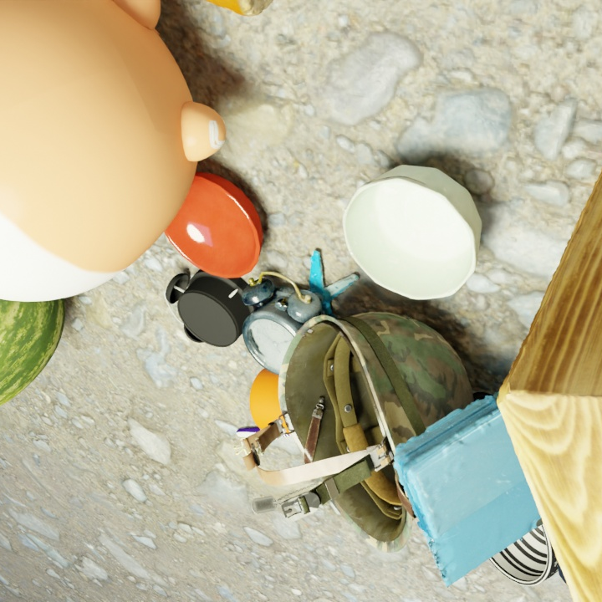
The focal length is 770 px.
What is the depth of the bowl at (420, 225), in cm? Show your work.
Endpoints: (343, 232), (481, 232)
Actual span ≈ 11.5 cm
Apparent span = 481 − 343 = 138 px
Distance = focal length × actual span / apparent span = 770 × 11.5 / 138 = 64.2 cm
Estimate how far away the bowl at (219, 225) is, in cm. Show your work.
Endpoints: (176, 213), (259, 258)
Actual span ≈ 9.5 cm
Apparent span = √((259 − 176)² + (258 − 213)²) = 94 px
Distance = focal length × actual span / apparent span = 770 × 9.5 / 94 = 77.8 cm
